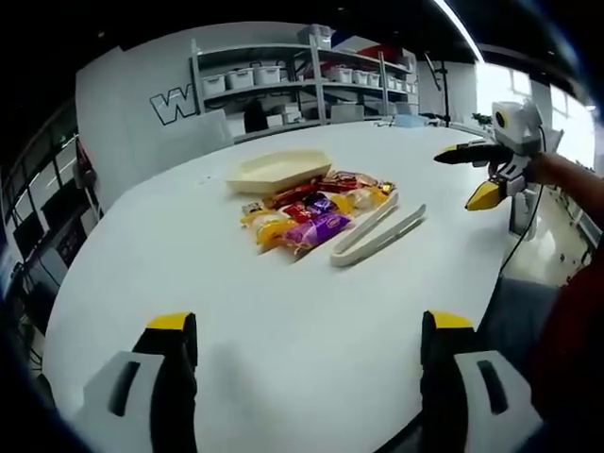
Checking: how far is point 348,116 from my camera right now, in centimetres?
228.5cm.
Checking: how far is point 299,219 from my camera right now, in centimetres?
23.1cm.
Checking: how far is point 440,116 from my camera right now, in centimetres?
135.5cm.
